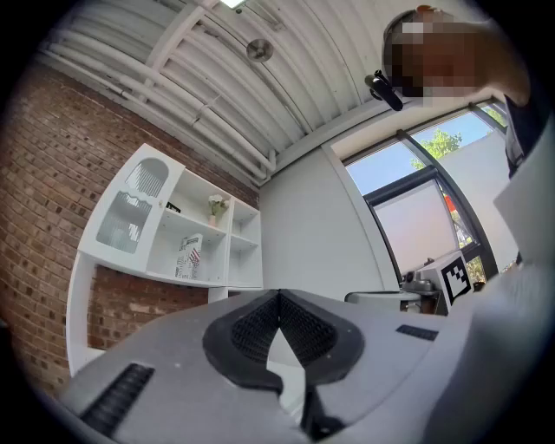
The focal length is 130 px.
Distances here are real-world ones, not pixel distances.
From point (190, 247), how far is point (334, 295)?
41.32 inches

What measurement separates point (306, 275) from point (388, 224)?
3.198 ft

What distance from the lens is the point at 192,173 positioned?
767mm

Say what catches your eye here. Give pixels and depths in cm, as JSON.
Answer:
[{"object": "small plant", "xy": [216, 205], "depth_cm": 89.3}, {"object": "white wall shelf", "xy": [226, 253], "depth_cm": 77.9}]

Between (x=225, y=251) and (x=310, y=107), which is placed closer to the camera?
(x=225, y=251)

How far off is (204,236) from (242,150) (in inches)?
46.05

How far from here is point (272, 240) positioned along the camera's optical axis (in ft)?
4.831

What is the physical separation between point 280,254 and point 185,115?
169.0cm

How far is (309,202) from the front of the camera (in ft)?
4.454

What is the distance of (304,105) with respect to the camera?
4.162 ft

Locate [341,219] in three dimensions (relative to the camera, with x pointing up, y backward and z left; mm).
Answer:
(15, -1076, -552)

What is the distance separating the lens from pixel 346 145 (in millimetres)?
1464

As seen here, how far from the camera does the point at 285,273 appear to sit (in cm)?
121.4

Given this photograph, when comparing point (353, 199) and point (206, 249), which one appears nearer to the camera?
point (206, 249)

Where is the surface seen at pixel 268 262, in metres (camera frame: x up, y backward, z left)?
(-0.448, -1.393, 0.105)

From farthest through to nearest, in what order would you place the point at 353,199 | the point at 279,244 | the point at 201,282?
the point at 279,244 → the point at 353,199 → the point at 201,282

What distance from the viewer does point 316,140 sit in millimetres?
1500

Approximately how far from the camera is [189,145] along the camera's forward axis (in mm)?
1175
